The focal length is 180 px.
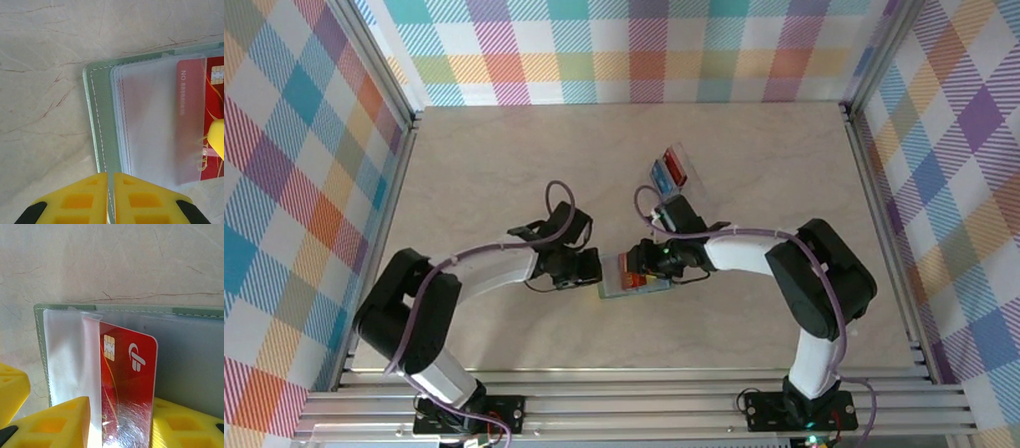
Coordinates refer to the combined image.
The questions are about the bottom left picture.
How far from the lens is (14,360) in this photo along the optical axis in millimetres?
202

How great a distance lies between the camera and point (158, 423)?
0.065 meters

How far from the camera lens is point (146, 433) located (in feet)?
0.235

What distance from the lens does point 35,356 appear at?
0.170 meters

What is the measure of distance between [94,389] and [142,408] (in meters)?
0.038

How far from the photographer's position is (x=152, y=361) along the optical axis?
0.062 meters

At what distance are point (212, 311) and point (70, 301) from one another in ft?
0.285

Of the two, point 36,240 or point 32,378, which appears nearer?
point 36,240

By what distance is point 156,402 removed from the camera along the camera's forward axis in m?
0.081

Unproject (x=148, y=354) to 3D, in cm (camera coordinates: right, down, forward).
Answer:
(1.3, 0.6, 6.3)

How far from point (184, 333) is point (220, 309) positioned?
1.6cm

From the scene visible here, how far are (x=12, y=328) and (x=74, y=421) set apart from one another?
0.518 ft

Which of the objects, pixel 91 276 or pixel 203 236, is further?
pixel 91 276

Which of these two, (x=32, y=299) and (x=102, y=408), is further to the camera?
(x=32, y=299)

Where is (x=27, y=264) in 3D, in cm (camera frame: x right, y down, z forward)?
(-6.9, -5.8, 14.9)

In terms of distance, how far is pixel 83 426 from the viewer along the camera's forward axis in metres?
0.078

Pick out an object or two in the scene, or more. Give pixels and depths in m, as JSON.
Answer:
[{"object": "red card", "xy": [129, 364], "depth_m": 0.072}]

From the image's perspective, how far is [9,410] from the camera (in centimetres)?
12.1
